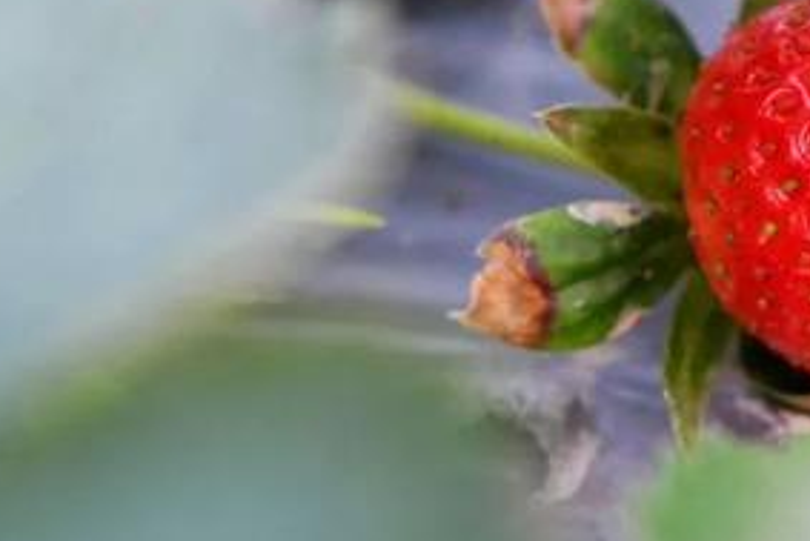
Query: Depth to the plant stem at (482, 130), please. Round it.
Result: roughly 12 in
Query: Please report the distance between the lens and the green calyx at (639, 158). Round it.
Result: roughly 11 in
